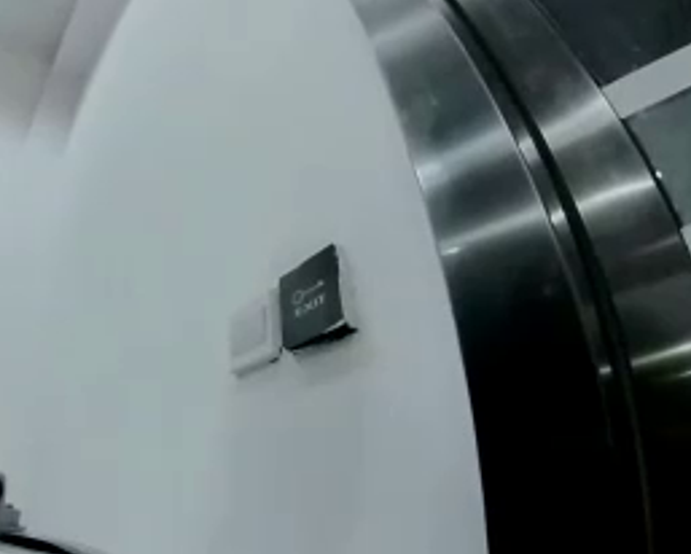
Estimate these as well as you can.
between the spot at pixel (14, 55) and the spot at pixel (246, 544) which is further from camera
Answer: Between the spot at pixel (246, 544) and the spot at pixel (14, 55), the one that lies farther from the camera is the spot at pixel (14, 55).
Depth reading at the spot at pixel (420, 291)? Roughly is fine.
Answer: Along the camera's viewing axis, the spot at pixel (420, 291) is 34 centimeters out.
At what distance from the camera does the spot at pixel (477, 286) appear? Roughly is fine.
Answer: Looking through the camera, the spot at pixel (477, 286) is about 27 centimeters away.
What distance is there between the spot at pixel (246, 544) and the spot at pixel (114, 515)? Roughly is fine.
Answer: A straight line from the spot at pixel (246, 544) to the spot at pixel (114, 515) would be 41 centimeters long.
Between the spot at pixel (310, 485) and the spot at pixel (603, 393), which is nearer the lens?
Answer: Looking at the spot at pixel (603, 393) and the spot at pixel (310, 485), the camera sits closer to the spot at pixel (603, 393).
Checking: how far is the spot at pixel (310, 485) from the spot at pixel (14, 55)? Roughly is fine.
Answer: The spot at pixel (310, 485) and the spot at pixel (14, 55) are 459 centimeters apart.
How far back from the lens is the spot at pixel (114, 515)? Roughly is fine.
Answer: Relative to the camera, the spot at pixel (114, 515) sits at a depth of 58 centimeters.
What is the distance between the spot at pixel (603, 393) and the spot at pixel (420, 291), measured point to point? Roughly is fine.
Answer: The 3D distance between the spot at pixel (603, 393) and the spot at pixel (420, 291) comes to 17 centimeters.
